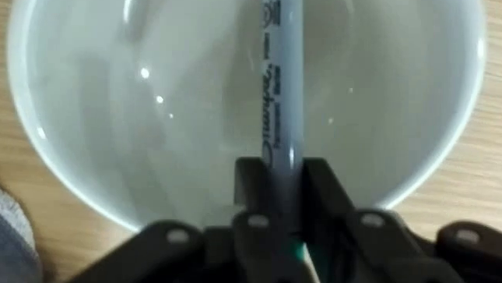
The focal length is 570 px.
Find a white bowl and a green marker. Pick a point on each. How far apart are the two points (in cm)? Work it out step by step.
White bowl: pixel (398, 54), depth ≈ 17.5 cm
Green marker: pixel (283, 54), depth ≈ 16.3 cm
Offset in the image plane ≈ 3.7 cm
Depth offset = 17.5 − 16.3 = 1.2 cm
Distance = √(offset in the image plane² + depth offset²) = √(3.7² + 1.2²) = 3.9 cm
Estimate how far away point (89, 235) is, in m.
0.284
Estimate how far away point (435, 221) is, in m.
0.265
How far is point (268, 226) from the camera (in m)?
0.126
